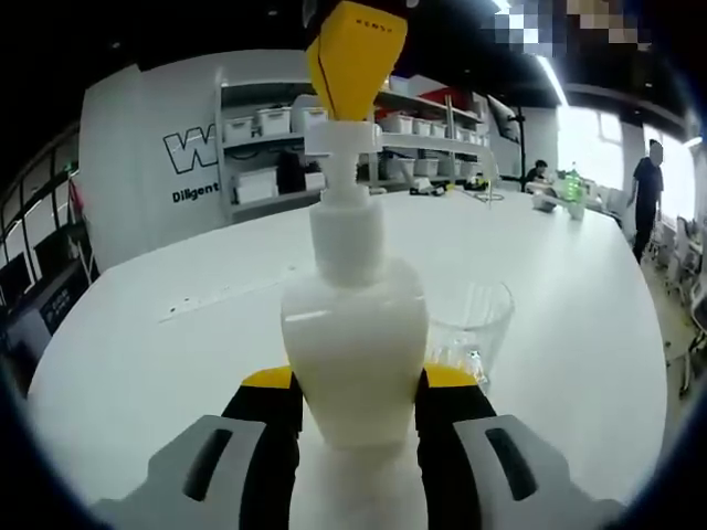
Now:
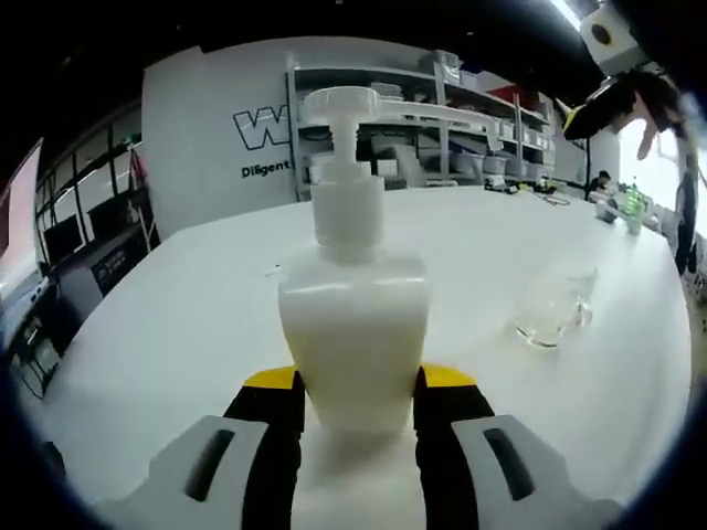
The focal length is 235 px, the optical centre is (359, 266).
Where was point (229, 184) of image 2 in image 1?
[162, 211]
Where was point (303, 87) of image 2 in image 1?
[231, 105]
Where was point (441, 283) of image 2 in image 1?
hidden
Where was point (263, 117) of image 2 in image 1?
[192, 138]
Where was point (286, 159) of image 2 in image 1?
[215, 181]
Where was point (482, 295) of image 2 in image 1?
hidden
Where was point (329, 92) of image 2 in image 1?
moved
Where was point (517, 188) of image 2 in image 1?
[444, 189]
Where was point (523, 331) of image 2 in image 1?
hidden
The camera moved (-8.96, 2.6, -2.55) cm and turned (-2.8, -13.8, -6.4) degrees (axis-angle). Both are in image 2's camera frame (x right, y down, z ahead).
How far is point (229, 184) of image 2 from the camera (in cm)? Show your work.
In image 1: (162, 211)
Lens distortion: too large to triangulate
Depth ≈ 214.4 cm
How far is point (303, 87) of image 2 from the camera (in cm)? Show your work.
In image 1: (231, 105)
Lens distortion: too large to triangulate
Depth ≈ 187.3 cm
